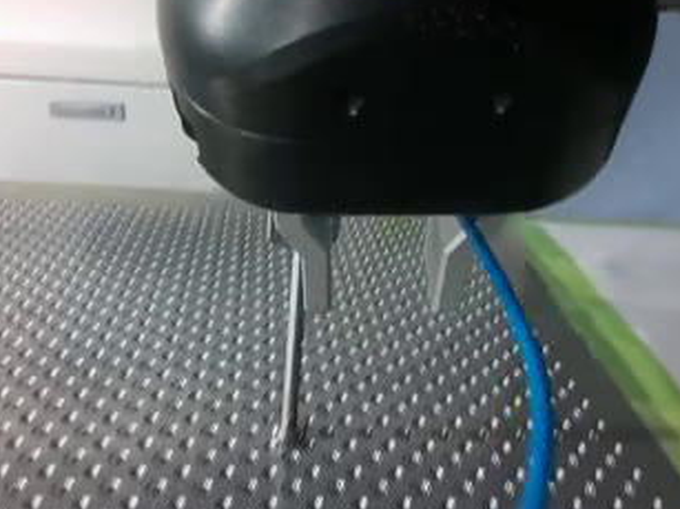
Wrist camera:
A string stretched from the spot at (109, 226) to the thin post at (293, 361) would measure three hundred twenty-four millimetres.
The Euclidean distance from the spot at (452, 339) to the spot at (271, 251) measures one hundred eighty-eight millimetres.
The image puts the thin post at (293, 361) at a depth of three hundred twenty-six millimetres.
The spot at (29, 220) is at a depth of five hundred eighty-three millimetres.
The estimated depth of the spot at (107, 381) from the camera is three hundred seventy-three millimetres.
